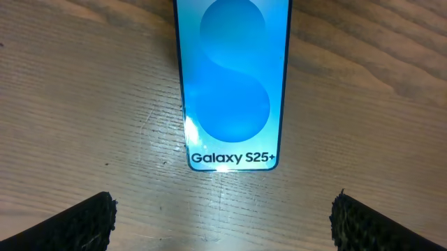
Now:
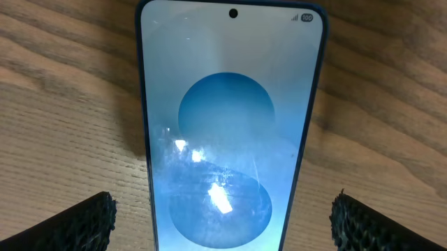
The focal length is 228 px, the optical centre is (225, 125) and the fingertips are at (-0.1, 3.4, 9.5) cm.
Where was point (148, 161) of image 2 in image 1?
[179, 67]
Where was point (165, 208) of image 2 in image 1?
[192, 102]
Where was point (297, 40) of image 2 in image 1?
out of view
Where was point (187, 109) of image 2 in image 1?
[205, 23]
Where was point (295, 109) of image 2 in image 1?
[279, 21]
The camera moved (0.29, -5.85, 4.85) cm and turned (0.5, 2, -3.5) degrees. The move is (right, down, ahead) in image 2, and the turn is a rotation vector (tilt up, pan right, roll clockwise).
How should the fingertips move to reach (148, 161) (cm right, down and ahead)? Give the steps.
Match in image 1: (179, 67)
Lens distortion: small
Corrected for the turn = (179, 67) rotated by (-0.5, -2, 3.5) degrees = (174, 66)
Parallax in y = 66 - 161 = -95 px
Pixels from centre = 66 - 125 = -59 px
Depth = (focal length * move down - pixels from centre * move ahead) / parallax = (228 * (-5.85) - (-59) * 4.85) / (-95) = (-1333.8 - (-286.15)) / (-95) = -1047.65 / (-95) = 11.0 cm
Right of the camera = (x - centre x) * depth / focal length = (148 - 225) * 11.0 / 228 = -3.7 cm
Down from the camera = (y - centre y) * depth / focal length = (161 - 125) * 11.0 / 228 = 1.7 cm
Offset = (right, down, depth) - fingertips = (-3.7, 1.7, 11.0) - (-0.1, 3.4, 9.5) = (-3.6, -1.7, 1.5) cm
Between the fingers? no
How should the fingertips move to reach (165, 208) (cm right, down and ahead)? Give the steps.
Match in image 1: (192, 102)
Lens distortion: small
Corrected for the turn = (192, 102) rotated by (-0.5, -2, 3.5) degrees = (185, 102)
Parallax in y = 102 - 208 = -106 px
Pixels from centre = 102 - 125 = -23 px
Depth = (focal length * move down - pixels from centre * move ahead) / parallax = (228 * (-5.85) - (-23) * 4.85) / (-106) = (-1333.8 - (-111.55)) / (-106) = -1222.25 / (-106) = 11.5 cm
Right of the camera = (x - centre x) * depth / focal length = (165 - 225) * 11.5 / 228 = -3.0 cm
Down from the camera = (y - centre y) * depth / focal length = (208 - 125) * 11.5 / 228 = 4.2 cm
Offset = (right, down, depth) - fingertips = (-3.0, 4.2, 11.5) - (-0.1, 3.4, 9.5) = (-2.9, 0.8, 2.0) cm
Between the fingers? maybe
